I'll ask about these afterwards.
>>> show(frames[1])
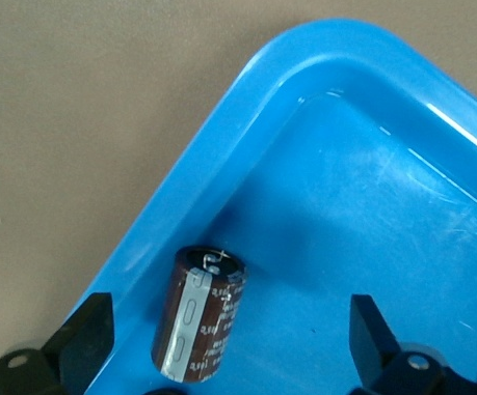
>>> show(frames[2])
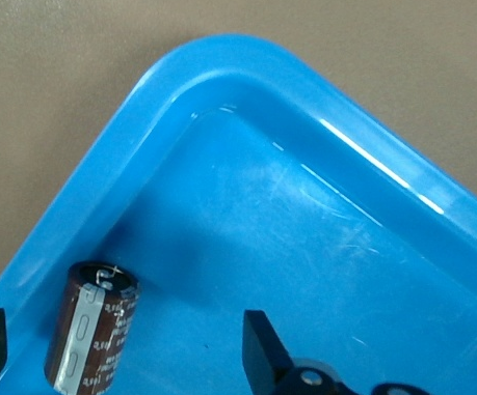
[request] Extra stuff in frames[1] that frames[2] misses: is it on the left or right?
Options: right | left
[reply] left
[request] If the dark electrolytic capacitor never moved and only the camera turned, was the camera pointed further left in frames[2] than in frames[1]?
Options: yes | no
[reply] no
